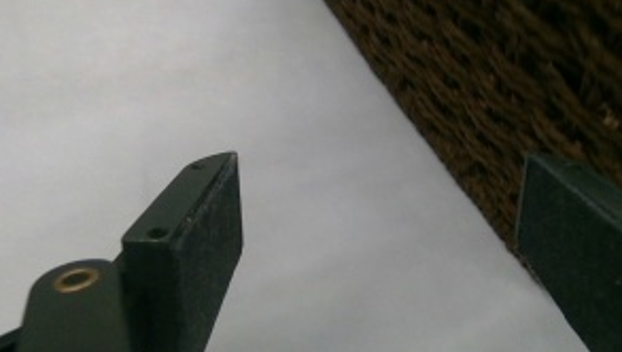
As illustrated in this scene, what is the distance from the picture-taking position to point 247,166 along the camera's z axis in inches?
7.32

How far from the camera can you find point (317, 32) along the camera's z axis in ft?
0.783

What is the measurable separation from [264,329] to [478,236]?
8.4 centimetres

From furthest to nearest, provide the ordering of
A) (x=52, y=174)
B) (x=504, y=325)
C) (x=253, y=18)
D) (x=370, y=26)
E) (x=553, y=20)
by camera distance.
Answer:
(x=253, y=18) > (x=370, y=26) > (x=52, y=174) > (x=504, y=325) > (x=553, y=20)

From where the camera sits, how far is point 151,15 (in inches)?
9.64

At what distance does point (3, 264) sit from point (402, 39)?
16.8 cm

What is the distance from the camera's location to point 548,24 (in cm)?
12.5

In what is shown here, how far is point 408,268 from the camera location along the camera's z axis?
0.527 ft

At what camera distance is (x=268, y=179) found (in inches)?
7.17

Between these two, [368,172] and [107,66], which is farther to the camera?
[107,66]

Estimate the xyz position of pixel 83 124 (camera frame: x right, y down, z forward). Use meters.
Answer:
(-0.095, -0.022, 0.197)

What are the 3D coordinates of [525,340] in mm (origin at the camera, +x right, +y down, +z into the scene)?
(69, 52, 145)

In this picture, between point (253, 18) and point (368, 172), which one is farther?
point (253, 18)

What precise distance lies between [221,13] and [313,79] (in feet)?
0.234

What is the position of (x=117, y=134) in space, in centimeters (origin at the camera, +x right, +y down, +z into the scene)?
(-8.0, -1.7, 19.4)

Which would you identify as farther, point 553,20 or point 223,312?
point 223,312

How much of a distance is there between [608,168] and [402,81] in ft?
0.314

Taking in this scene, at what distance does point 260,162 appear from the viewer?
0.187m

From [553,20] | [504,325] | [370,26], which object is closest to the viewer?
[553,20]

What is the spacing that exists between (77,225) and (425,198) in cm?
12.8

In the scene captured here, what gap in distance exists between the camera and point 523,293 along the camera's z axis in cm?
15.5

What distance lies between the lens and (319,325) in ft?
0.485
